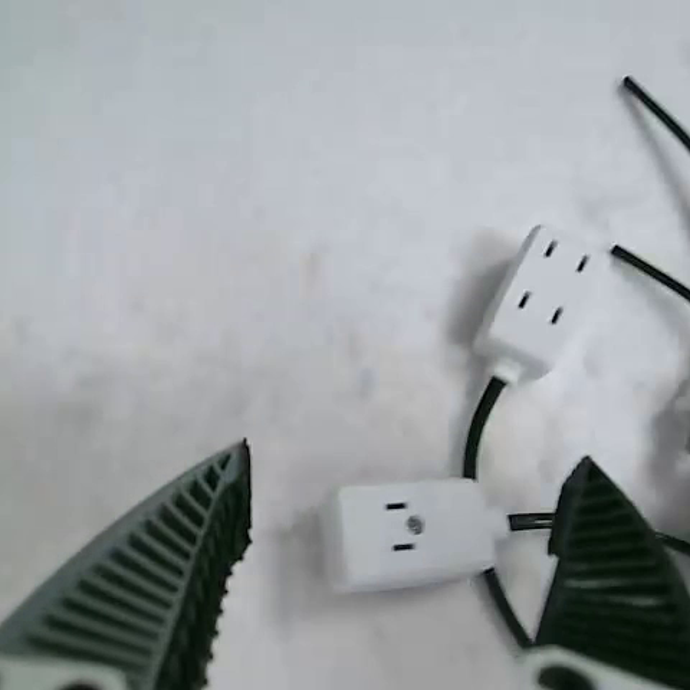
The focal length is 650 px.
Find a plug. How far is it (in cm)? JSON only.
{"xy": [423, 532], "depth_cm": 17.9}
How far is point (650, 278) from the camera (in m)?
0.218
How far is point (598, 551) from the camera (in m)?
0.091
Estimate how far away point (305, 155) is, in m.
0.229
